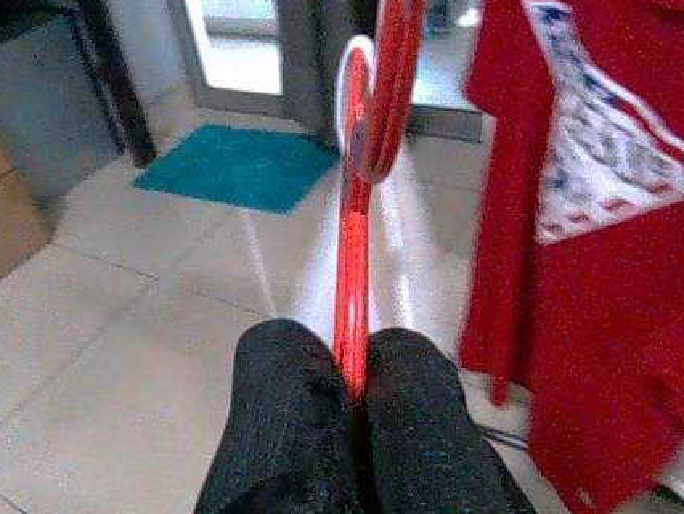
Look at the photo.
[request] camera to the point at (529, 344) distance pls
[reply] 29.0 inches
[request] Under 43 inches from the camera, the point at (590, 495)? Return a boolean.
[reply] true
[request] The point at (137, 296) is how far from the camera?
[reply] 52.4 inches
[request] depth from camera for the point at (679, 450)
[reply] 23.2 inches
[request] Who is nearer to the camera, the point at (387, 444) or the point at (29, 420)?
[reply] the point at (387, 444)
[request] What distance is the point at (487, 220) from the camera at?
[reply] 28.1 inches
